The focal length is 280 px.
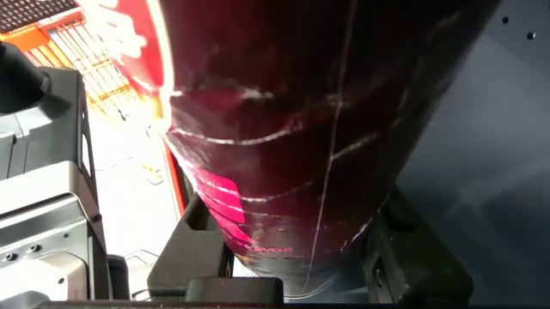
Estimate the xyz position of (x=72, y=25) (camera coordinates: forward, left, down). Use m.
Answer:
(0.652, 0.469, -0.301)

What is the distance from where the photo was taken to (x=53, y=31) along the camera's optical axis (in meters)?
0.62

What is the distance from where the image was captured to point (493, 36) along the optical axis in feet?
0.83

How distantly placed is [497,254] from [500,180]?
51 millimetres

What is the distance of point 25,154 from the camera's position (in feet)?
1.24

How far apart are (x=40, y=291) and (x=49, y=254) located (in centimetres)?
5.0

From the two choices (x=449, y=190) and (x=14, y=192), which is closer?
(x=449, y=190)

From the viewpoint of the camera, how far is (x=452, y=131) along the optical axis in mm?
211

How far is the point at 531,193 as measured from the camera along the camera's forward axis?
18.1 cm

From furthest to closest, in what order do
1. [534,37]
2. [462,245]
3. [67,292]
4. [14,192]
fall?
1. [14,192]
2. [67,292]
3. [534,37]
4. [462,245]

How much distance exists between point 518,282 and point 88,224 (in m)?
0.41

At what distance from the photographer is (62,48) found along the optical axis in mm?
655

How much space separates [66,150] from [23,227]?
10.5cm

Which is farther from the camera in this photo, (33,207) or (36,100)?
(36,100)

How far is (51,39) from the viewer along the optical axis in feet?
2.05

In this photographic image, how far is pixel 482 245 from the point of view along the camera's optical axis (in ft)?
0.56

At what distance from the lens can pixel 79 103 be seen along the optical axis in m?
0.44

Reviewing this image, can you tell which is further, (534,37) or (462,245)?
(534,37)

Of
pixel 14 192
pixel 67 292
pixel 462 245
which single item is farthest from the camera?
pixel 14 192

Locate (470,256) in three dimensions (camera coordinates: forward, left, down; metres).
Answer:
(0.168, -0.119, 0.062)

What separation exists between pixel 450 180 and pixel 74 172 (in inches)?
16.45

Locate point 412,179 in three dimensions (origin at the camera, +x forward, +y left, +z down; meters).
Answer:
(0.196, -0.097, 0.018)

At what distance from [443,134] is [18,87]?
0.52m
